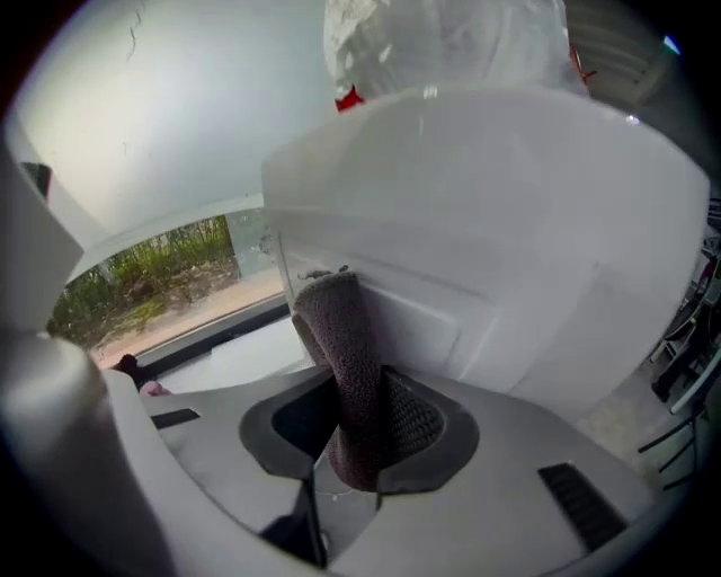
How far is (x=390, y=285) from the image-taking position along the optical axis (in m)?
0.085

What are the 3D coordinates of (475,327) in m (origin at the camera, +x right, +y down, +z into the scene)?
(0.048, 0.018, 0.063)

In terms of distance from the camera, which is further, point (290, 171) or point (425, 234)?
point (290, 171)

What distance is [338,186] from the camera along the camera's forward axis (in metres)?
0.083

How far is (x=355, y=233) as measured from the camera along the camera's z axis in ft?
0.288

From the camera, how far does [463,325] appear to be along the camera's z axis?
0.067 meters

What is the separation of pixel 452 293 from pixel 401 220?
0.121 ft

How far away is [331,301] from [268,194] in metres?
0.132

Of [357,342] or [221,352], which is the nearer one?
[357,342]

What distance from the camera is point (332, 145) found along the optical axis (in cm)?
7.5

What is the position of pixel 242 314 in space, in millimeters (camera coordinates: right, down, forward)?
(-426, 106, 530)

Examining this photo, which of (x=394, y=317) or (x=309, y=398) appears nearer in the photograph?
(x=309, y=398)

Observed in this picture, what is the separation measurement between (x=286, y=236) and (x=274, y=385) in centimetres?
12.1

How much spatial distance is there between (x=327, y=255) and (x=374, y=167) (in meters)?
0.063

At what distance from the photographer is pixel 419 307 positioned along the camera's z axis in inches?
3.09

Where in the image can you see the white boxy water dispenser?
(507,224)

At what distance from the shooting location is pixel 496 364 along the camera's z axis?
0.201 feet

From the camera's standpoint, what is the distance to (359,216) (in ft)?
0.268
